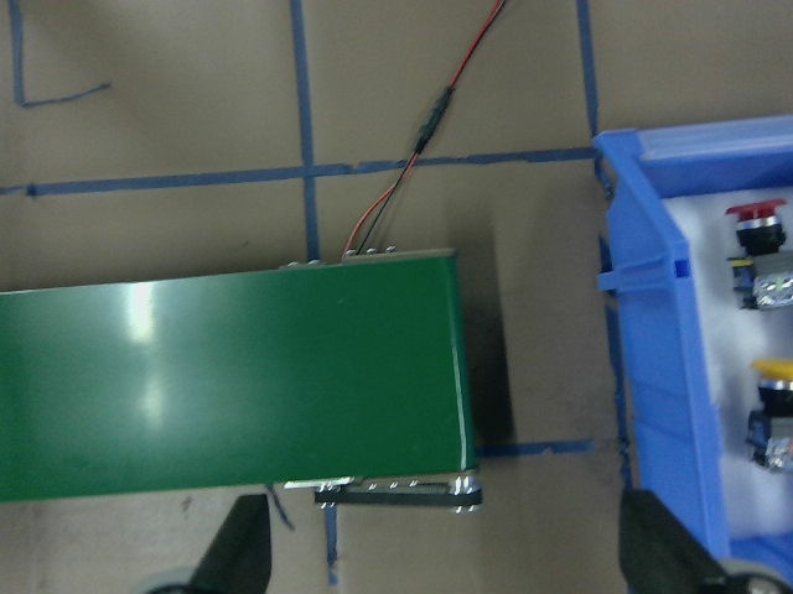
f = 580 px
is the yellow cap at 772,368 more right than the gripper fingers Yep
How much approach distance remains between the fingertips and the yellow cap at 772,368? Approximately 243mm.
